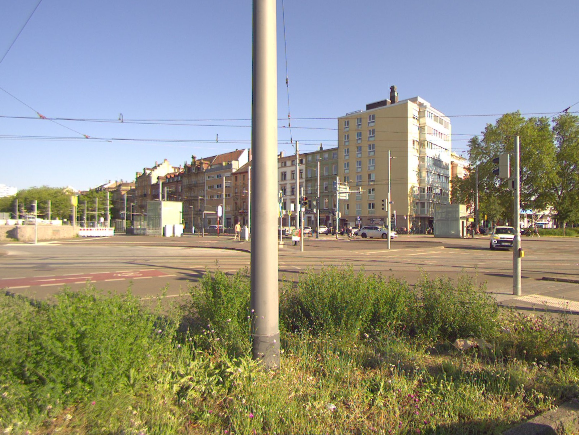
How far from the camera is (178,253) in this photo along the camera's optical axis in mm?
18403

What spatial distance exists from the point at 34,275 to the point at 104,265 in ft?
9.28

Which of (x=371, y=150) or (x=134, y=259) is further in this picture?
(x=371, y=150)

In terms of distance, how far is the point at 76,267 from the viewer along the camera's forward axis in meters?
12.5

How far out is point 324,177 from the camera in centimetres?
7516

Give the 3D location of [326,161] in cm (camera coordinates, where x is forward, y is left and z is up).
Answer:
(7470, -795, 1126)

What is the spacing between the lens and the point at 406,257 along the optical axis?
617 inches

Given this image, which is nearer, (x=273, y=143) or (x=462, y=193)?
(x=273, y=143)

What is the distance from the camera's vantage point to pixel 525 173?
5911cm

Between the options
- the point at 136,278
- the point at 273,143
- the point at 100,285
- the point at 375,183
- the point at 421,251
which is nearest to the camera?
the point at 273,143

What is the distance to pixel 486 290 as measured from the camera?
804cm

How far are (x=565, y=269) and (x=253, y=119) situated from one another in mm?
12635

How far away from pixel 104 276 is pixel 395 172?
5895cm

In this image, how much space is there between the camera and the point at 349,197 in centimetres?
7024

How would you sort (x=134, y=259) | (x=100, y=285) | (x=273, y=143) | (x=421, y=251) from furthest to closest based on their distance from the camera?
(x=421, y=251), (x=134, y=259), (x=100, y=285), (x=273, y=143)

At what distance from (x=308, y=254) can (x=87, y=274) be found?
368 inches

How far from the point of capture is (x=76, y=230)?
137 feet

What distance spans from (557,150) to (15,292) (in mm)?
74596

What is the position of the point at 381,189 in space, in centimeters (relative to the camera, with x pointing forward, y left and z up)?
(6514, -1711, 504)

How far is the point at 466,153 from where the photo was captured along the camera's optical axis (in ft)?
206

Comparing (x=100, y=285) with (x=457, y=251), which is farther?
(x=457, y=251)

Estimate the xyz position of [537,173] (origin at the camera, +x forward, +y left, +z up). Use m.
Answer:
(64.27, -46.85, 7.92)

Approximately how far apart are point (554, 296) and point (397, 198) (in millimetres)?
57620
